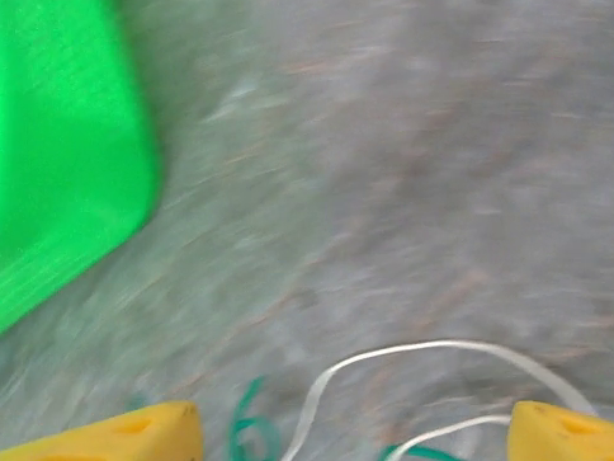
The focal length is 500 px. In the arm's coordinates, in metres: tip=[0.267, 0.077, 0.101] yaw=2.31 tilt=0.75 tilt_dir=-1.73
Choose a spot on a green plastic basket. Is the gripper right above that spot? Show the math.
Green plastic basket: pixel (50, 160)
Spot straight below the gripper: (483, 365)
Gap right in the image ≈ -0.135 m
Gap up in the image ≈ 0.073 m
Image right, in the arm's axes = (cos(yaw), sin(yaw)) = (cos(2.31), sin(2.31)) = (-0.674, 0.739)
Image up, in the arm's axes = (-sin(yaw), cos(yaw)) = (-0.739, -0.674)
Move = gap right * image right + gap up * image up = -0.135 * (-0.674, 0.739) + 0.073 * (-0.739, -0.674) = (0.037, -0.149) m
Target = tip + move = (0.267, 0.077) + (0.037, -0.149) = (0.304, -0.072) m
Length of the move = sqrt(0.037^2 + (-0.149)^2) = 0.154 m
Lined up (within 0.02 m)? 0.154 >= 0.02, so no
